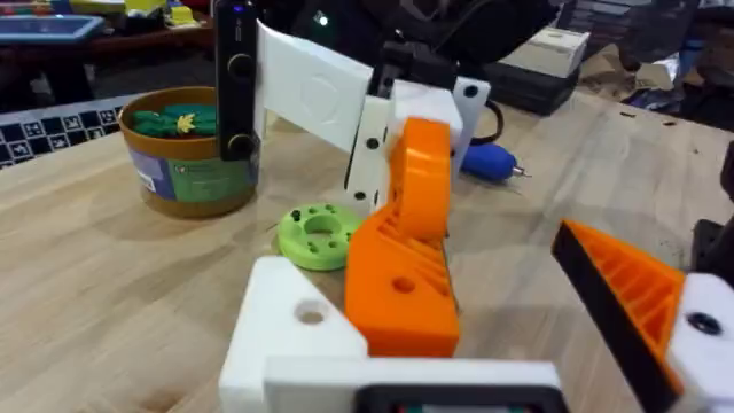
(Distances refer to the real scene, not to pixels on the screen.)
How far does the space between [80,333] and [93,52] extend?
119.9 cm

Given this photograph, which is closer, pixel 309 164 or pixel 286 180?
pixel 286 180

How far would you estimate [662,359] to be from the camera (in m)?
0.133

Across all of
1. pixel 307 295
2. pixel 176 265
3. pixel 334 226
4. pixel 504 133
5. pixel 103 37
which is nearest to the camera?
pixel 307 295

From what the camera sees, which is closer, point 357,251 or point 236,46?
point 357,251

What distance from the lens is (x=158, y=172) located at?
0.406 m

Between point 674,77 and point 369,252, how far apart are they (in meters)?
1.350

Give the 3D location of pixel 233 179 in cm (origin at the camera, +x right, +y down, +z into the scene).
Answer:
(-13.5, -3.2, 43.3)

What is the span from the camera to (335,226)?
435 millimetres

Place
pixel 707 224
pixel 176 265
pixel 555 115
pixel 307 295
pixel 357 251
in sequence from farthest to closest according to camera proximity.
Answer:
1. pixel 555 115
2. pixel 707 224
3. pixel 176 265
4. pixel 357 251
5. pixel 307 295

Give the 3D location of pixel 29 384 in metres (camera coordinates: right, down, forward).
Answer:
(-0.233, 0.121, 0.290)

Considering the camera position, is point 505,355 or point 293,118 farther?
point 505,355

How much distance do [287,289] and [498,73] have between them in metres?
0.736

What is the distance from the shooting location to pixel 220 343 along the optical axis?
0.328 meters

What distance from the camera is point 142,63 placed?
10.961ft

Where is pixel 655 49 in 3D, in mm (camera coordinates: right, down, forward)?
(810, -447, 1159)

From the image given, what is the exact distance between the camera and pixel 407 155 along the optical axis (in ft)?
0.566

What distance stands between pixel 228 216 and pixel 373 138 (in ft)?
0.841

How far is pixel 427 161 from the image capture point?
170 mm

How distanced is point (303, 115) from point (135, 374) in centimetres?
22.2

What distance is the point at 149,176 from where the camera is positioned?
0.414 meters

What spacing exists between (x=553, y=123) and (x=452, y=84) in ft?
1.929

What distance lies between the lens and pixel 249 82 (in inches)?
11.90
